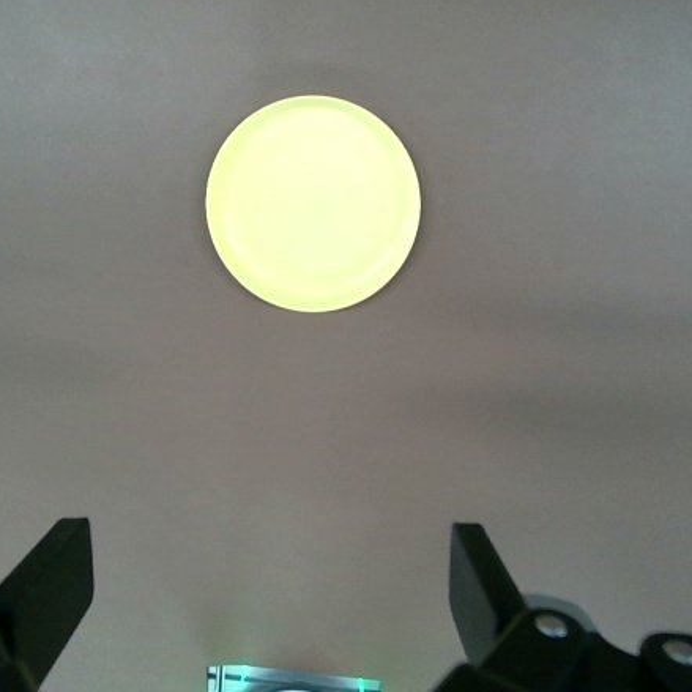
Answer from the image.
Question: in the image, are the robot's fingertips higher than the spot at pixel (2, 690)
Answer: Yes.

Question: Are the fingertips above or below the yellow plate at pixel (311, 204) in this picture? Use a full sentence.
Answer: In the picture, the fingertips are below the yellow plate at pixel (311, 204).

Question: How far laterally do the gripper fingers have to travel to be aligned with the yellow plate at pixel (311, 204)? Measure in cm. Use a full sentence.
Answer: To line the gripper up with the yellow plate, it needs to move 0.9 centimetres right.

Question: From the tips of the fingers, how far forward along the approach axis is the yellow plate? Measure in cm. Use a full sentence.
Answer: Depth-wise, along the approach, the yellow plate lies in front of the fingers by 39.4 centimetres.

